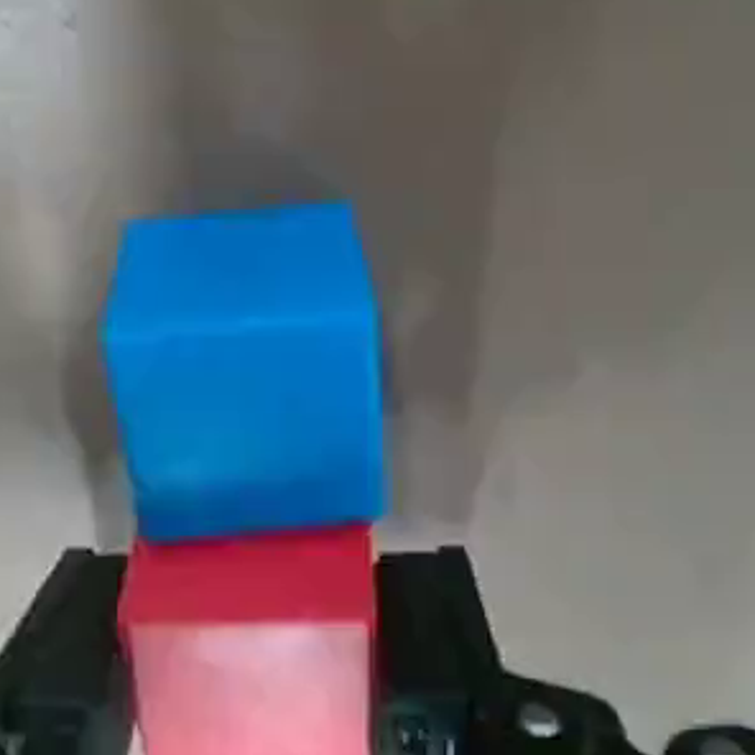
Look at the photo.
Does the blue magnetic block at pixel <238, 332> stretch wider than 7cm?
no

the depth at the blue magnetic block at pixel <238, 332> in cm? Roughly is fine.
12

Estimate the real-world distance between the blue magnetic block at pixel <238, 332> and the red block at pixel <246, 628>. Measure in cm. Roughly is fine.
4

